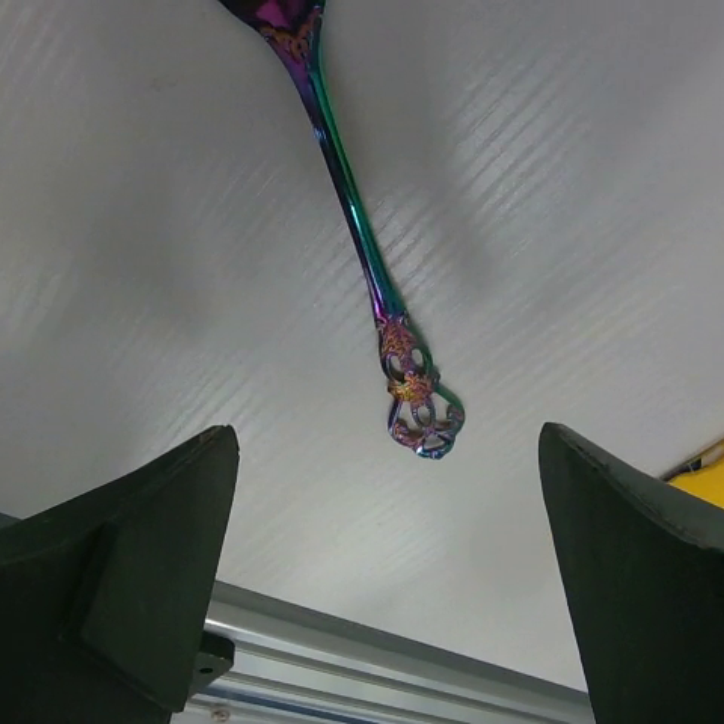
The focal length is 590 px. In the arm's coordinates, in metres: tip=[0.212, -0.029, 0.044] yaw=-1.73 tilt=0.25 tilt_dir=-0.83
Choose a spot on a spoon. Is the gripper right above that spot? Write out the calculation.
Spoon: pixel (288, 23)
Where the gripper would land: (368, 355)
Gap right in the image ≈ -0.014 m
Gap up in the image ≈ 0.089 m
Image right, in the arm's axes = (cos(yaw), sin(yaw)) = (cos(-1.73), sin(-1.73)) = (-0.159, -0.987)
Image up, in the arm's axes = (-sin(yaw), cos(yaw)) = (0.987, -0.159)
Move = gap right × image right + gap up × image up = -0.014 × (-0.159, -0.987) + 0.089 × (0.987, -0.159) = (0.090, 0.000) m
Goal = tip + move = (0.212, -0.029) + (0.090, 0.000) = (0.302, -0.029) m
Length of the move = √(0.090² + 0.000²) = 0.090 m
Lined up (within 0.02 m)? 0.090 ≥ 0.02, so no
